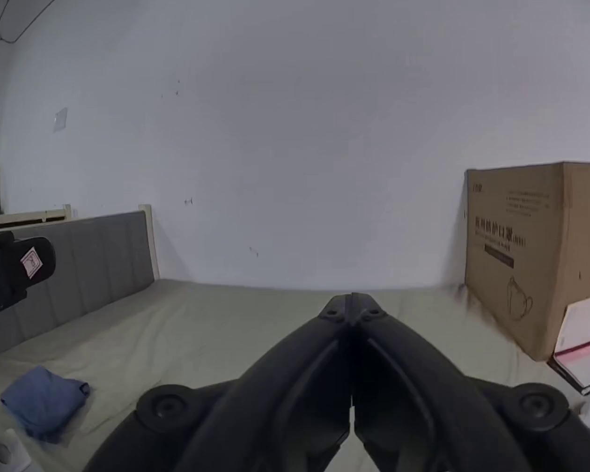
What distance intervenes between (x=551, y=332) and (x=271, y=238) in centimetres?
105.6

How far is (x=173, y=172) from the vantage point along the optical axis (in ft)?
4.05

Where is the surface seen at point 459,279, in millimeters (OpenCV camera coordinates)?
(702, 220, 1010)

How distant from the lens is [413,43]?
84.7 centimetres

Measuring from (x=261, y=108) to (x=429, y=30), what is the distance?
84.4 cm

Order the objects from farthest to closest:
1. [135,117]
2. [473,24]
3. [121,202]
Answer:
[121,202] > [135,117] > [473,24]

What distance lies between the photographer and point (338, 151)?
1029mm

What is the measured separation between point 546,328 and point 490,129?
0.85 meters

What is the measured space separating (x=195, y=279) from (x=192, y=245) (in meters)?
0.18

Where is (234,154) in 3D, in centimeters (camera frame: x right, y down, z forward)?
(-28.0, -35.0, 113.9)

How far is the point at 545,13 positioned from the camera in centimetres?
57.0

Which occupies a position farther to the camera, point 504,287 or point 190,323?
point 190,323

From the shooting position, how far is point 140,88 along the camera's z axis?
47.70 inches

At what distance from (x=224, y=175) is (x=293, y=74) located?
54.3 cm

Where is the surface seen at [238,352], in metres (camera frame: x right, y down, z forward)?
(-0.169, 0.332, 0.714)

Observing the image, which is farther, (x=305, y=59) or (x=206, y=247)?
(x=206, y=247)

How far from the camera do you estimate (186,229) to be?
1.27 meters

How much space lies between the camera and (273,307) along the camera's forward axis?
1002mm

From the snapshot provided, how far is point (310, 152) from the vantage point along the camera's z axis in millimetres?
1057

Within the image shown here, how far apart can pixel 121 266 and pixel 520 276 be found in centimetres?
150.5

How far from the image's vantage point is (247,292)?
1164 millimetres

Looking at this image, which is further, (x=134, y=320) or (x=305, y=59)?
(x=305, y=59)

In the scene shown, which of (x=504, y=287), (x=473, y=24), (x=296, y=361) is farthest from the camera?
(x=473, y=24)
